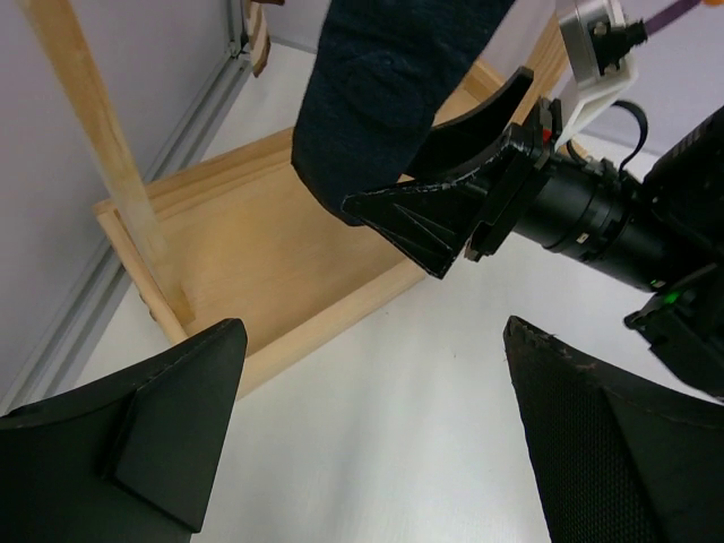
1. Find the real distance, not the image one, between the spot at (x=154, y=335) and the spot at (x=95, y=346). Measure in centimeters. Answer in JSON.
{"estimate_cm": 5.6}
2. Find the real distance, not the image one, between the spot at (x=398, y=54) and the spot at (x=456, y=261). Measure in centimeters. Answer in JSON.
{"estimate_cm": 35.1}
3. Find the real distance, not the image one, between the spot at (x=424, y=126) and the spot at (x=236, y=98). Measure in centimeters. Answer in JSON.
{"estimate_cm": 46.1}
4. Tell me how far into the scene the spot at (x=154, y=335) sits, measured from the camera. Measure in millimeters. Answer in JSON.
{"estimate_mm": 437}
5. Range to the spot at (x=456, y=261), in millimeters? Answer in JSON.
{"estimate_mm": 538}
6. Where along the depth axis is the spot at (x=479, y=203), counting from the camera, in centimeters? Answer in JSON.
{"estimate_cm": 24.0}
